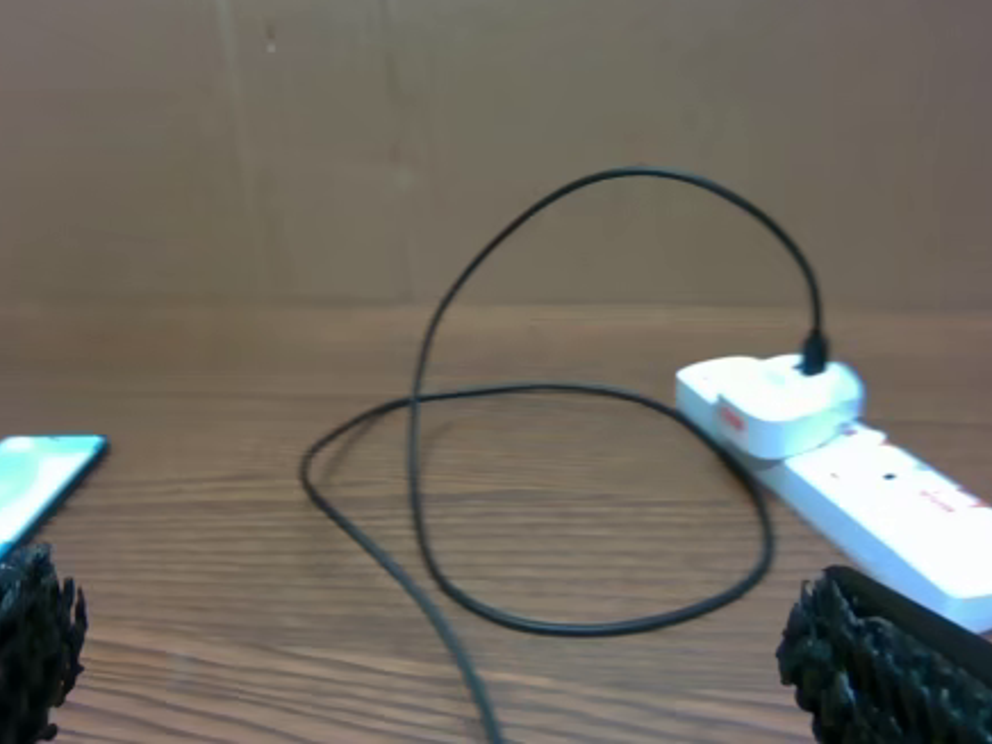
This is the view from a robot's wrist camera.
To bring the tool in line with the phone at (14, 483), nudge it left.
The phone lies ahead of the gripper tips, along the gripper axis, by twenty-nine centimetres.
